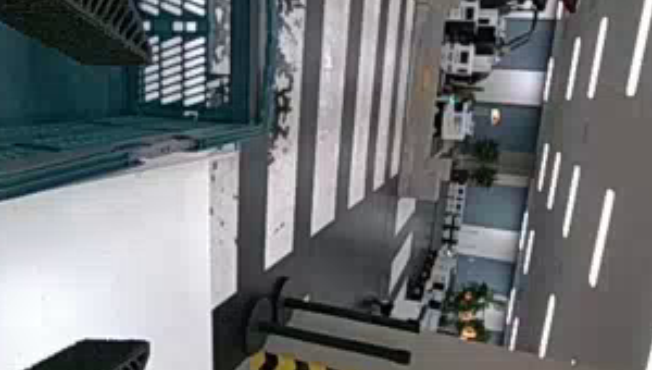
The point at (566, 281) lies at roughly 749.3 centimetres from the camera.
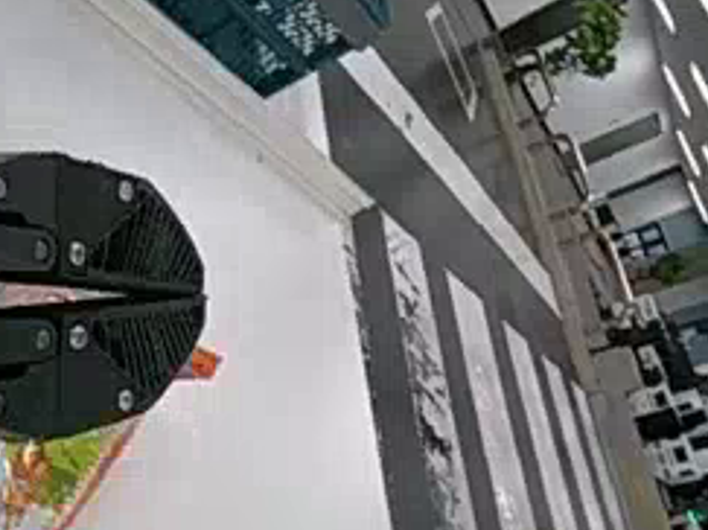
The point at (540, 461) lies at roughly 389.2 centimetres from the camera.
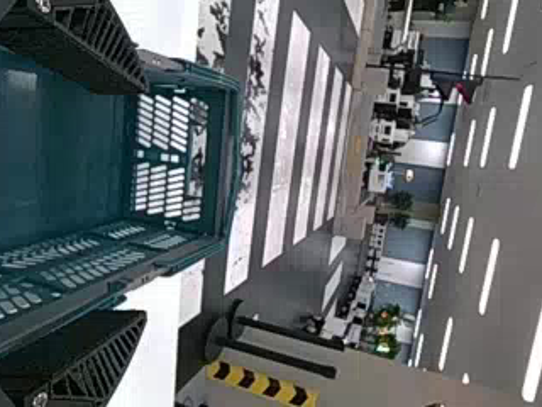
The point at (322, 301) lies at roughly 706.0 centimetres from the camera.
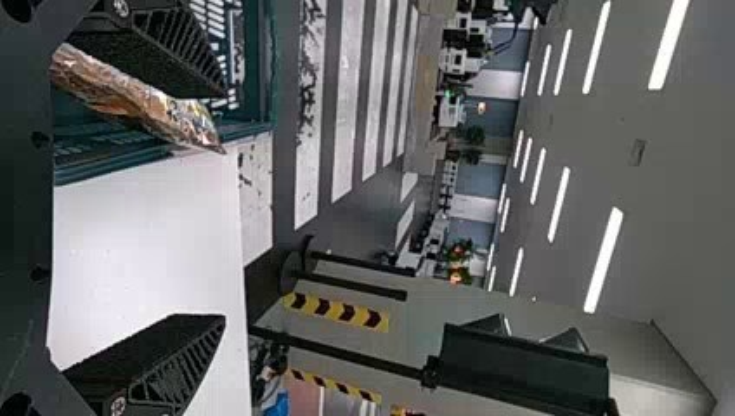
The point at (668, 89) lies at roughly 319.6 centimetres from the camera.
